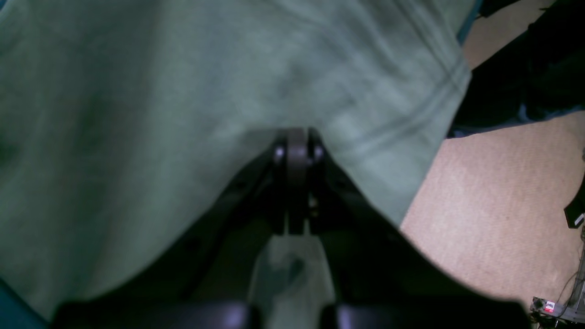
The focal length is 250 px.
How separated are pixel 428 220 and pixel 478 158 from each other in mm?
374

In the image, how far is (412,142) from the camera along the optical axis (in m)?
0.148

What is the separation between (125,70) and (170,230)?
80 millimetres

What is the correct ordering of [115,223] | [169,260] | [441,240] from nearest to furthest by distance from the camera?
[169,260] → [115,223] → [441,240]

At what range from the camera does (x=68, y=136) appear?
111 mm

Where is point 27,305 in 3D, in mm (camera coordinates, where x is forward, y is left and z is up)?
(101, 114, -58)

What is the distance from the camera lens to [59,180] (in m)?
0.109

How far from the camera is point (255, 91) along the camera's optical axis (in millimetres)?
130

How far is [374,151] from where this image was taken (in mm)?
142

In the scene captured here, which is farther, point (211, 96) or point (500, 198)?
point (500, 198)

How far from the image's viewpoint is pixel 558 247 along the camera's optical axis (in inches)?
44.73

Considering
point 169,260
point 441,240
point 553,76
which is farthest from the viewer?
point 441,240

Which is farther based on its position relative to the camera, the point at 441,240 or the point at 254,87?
the point at 441,240

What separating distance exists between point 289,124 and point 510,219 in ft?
4.522

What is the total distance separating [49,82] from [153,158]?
55 millimetres

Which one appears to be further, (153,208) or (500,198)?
(500,198)

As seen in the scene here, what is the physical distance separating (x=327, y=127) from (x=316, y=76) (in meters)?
0.028

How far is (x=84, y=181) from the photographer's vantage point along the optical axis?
0.368ft

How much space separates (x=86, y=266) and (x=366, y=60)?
0.568ft

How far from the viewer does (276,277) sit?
11.7 cm

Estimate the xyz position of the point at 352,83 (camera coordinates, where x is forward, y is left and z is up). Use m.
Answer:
(0.140, -0.031, 0.047)

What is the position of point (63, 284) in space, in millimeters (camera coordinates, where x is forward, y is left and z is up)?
(106, 102, -51)

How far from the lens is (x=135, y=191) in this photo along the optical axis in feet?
0.374
